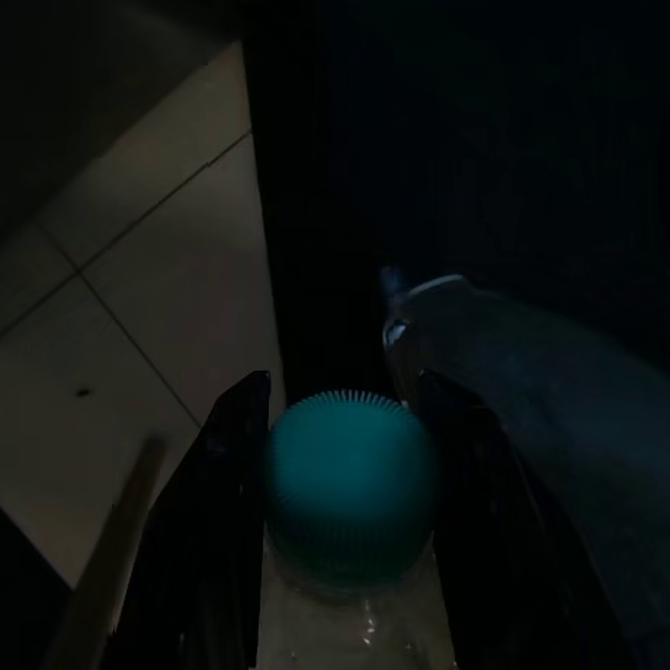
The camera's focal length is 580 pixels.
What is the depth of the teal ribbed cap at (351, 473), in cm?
8.6
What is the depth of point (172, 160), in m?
0.598
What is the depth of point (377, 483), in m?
0.081
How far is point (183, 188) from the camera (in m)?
0.605
